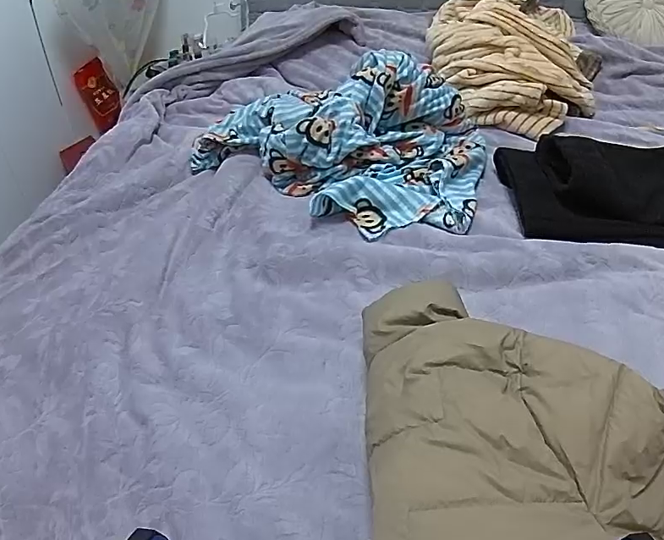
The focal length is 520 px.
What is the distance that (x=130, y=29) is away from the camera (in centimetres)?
184.2

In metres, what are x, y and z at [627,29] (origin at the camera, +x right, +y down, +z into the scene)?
(0.815, -0.757, 1.241)

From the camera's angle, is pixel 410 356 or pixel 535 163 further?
pixel 535 163

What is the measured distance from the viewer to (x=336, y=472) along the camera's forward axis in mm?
461

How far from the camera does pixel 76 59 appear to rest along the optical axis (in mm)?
1973

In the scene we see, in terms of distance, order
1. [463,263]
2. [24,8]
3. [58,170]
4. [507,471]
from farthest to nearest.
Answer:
[58,170], [24,8], [463,263], [507,471]

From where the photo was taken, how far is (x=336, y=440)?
48.8 centimetres

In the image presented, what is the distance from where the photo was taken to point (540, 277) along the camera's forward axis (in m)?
0.63

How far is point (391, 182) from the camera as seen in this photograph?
29.77 inches

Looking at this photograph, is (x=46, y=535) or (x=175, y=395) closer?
(x=46, y=535)

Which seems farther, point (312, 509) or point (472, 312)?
point (472, 312)

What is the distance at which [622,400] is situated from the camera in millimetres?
347

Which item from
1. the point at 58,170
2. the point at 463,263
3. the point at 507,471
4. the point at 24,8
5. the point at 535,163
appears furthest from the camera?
the point at 58,170

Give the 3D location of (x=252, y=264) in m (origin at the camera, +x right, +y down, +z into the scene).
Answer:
(-0.107, -0.009, 0.703)

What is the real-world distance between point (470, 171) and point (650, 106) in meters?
0.62

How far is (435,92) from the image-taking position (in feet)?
2.90

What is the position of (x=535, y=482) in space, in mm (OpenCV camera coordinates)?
(148, 150, 334)

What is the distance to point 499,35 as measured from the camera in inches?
39.88

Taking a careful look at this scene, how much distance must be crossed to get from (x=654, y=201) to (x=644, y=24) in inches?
35.19

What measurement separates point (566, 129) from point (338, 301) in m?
0.65

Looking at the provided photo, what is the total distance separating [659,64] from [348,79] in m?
0.91

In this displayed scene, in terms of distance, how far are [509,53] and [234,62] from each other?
2.116 ft

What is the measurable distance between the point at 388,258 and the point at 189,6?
184.0 centimetres
